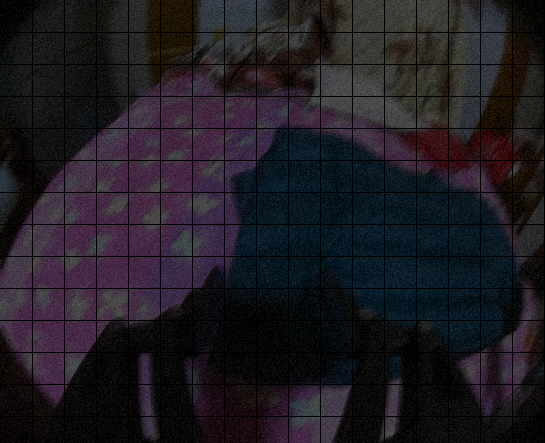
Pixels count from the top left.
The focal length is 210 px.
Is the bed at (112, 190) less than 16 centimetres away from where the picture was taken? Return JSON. {"value": false}
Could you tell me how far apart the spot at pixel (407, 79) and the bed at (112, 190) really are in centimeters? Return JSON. {"value_cm": 112.8}
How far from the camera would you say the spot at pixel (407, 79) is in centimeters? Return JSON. {"value_cm": 62.9}
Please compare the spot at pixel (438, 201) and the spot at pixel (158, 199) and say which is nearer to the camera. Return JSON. {"value": "spot at pixel (438, 201)"}
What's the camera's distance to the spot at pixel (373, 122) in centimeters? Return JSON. {"value_cm": 55.5}
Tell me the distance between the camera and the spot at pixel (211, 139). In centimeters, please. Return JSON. {"value_cm": 40.0}
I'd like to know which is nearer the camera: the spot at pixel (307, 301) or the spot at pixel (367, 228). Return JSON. {"value": "spot at pixel (307, 301)"}
